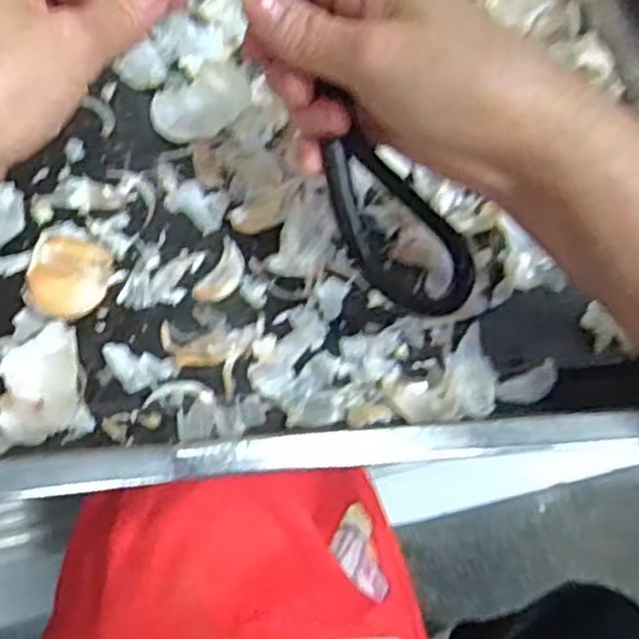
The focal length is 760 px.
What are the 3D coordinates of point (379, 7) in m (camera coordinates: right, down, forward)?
(0.020, -0.112, 0.265)

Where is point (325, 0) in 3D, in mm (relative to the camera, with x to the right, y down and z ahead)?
(2, -121, 277)

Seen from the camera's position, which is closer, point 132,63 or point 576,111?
point 576,111

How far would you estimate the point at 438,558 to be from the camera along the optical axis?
1.146 m

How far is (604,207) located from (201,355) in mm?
170

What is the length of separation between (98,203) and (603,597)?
53.6cm

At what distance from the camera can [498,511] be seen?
3.864 ft

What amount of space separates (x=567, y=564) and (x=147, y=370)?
0.971 metres

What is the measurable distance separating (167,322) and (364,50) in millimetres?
152

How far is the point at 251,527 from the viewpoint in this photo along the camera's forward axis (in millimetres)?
416

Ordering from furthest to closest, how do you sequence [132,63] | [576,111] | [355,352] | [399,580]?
[399,580] > [132,63] > [355,352] > [576,111]

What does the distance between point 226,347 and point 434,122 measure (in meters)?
0.137

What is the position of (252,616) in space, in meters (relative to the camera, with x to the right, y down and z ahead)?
(-0.038, 0.153, 0.413)

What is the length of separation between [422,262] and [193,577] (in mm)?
198

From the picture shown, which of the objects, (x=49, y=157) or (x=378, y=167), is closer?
(x=378, y=167)

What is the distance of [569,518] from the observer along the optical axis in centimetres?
116.9

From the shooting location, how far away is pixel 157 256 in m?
0.349

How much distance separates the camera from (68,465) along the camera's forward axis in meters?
0.266

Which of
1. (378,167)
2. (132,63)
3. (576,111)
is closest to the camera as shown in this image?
(576,111)

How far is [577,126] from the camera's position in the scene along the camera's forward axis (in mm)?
251

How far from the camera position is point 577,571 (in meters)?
1.150

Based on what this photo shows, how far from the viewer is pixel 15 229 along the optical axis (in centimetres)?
33.8

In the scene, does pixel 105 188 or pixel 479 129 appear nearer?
pixel 479 129
